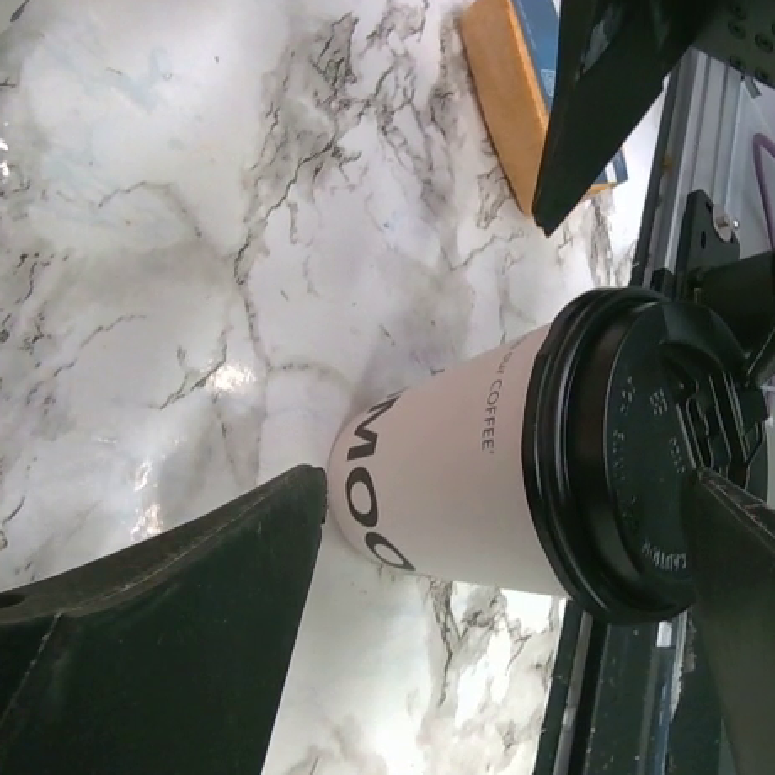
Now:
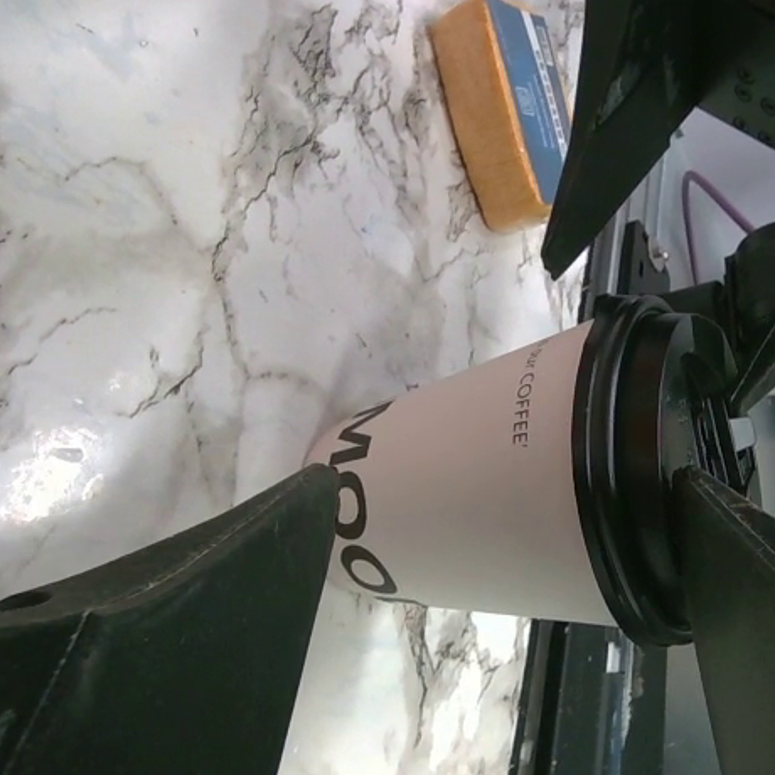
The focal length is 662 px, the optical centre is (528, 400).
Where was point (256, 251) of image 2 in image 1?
[277, 254]
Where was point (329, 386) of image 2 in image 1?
[351, 375]
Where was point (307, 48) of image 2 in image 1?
[327, 58]
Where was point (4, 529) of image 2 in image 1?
[55, 505]
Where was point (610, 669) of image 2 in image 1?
[661, 644]
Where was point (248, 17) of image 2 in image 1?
[267, 37]
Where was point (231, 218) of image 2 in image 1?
[252, 226]
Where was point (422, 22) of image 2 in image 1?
[449, 16]
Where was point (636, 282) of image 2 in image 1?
[696, 254]
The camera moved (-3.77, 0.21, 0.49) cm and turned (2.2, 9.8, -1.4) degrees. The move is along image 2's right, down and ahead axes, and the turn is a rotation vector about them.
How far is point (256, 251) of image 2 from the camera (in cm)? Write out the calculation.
Match in image 1: (277, 254)
Lens distortion: small
Corrected for the turn = (277, 254) rotated by (-2.2, -9.8, 1.4) degrees = (144, 261)
Disparity in x = 144 - 256 = -112 px
Pixels from centre = 144 - 528 = -384 px
Depth = (focal length * move right - pixels from centre * move ahead) / disparity = (662 * (-3.77) - (-384) * 0.49) / (-112) = (-2495.74 - (-188.16)) / (-112) = -2307.58 / (-112) = 20.6 cm
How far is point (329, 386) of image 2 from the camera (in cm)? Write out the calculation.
Match in image 1: (351, 375)
Lens distortion: small
Corrected for the turn = (351, 375) rotated by (-2.2, -9.8, 1.4) degrees = (223, 394)
Disparity in x = 223 - 329 = -106 px
Pixels from centre = 223 - 528 = -305 px
Depth = (focal length * move right - pixels from centre * move ahead) / disparity = (662 * (-3.77) - (-305) * 0.49) / (-106) = (-2495.74 - (-149.45)) / (-106) = -2346.29 / (-106) = 22.1 cm
